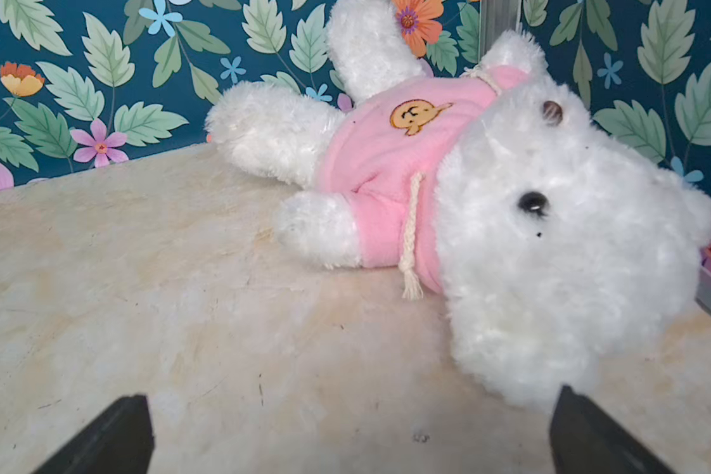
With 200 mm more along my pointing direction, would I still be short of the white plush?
No.
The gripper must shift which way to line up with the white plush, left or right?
right
